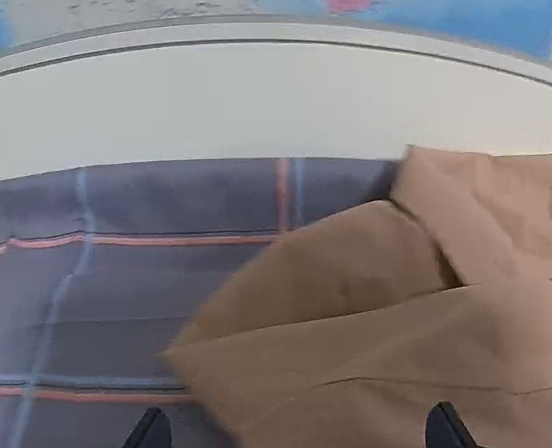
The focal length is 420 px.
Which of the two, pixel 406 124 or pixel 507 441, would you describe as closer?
pixel 507 441

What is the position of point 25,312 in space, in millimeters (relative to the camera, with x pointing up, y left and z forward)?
(-50, 163, 233)

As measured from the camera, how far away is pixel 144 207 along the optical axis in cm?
29.5

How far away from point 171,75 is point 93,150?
8.8cm

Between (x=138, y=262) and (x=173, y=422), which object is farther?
(x=138, y=262)

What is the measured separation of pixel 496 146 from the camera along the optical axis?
1.077ft

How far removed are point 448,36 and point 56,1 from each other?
29.6 cm

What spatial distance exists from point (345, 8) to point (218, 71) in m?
0.104

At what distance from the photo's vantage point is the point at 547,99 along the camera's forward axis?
1.000 feet

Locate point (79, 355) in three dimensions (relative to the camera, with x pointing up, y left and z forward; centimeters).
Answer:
(-6.9, 11.0, 20.8)

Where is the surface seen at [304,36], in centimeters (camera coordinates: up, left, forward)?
(13.9, -1.9, 28.9)

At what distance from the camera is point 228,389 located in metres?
0.174

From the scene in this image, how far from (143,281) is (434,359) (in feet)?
0.599

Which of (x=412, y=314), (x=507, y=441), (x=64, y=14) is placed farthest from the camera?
(x=64, y=14)

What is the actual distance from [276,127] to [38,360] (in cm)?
23.2

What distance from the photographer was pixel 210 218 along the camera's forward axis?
298mm

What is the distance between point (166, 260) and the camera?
282 mm

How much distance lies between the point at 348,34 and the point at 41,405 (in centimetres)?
30.8

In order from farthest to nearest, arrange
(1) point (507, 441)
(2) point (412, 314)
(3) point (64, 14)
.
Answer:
1. (3) point (64, 14)
2. (2) point (412, 314)
3. (1) point (507, 441)

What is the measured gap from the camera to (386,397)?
16.0cm

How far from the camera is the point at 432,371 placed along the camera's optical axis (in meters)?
0.171

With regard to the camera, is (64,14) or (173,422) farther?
(64,14)

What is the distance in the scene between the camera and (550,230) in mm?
297
